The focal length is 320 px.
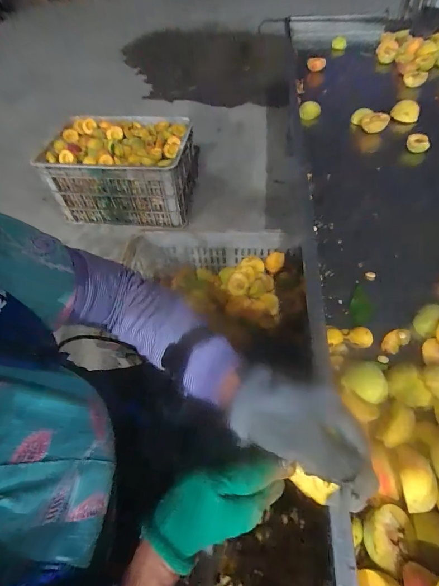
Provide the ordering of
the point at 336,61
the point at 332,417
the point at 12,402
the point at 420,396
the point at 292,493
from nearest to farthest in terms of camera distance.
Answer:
the point at 12,402
the point at 332,417
the point at 420,396
the point at 292,493
the point at 336,61

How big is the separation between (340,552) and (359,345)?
10.19 inches

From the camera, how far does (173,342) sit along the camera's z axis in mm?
340

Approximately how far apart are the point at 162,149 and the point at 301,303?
0.728 metres

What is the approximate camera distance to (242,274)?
84.5cm

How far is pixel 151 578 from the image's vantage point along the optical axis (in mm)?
243

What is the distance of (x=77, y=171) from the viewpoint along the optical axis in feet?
3.454

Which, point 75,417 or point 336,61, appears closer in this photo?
point 75,417

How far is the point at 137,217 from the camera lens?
1.224 m

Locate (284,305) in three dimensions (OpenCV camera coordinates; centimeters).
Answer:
(18.0, 3.5, 87.6)

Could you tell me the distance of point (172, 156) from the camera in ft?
3.659

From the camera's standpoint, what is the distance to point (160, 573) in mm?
245

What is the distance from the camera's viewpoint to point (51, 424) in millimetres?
258

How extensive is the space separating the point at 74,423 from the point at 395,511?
1.097ft

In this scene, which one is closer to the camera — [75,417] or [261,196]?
[75,417]

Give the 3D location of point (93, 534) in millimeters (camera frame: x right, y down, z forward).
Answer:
(-112, 216, 282)

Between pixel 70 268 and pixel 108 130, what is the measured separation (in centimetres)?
107.5

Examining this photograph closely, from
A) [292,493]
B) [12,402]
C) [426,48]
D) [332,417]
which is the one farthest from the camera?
[426,48]

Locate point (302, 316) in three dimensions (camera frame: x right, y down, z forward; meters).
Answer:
(0.226, 0.065, 0.860)

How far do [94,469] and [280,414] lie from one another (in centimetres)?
17.6

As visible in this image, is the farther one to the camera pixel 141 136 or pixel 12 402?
pixel 141 136

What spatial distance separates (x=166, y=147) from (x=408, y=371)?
102.7cm

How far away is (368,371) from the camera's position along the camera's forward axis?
0.426 metres
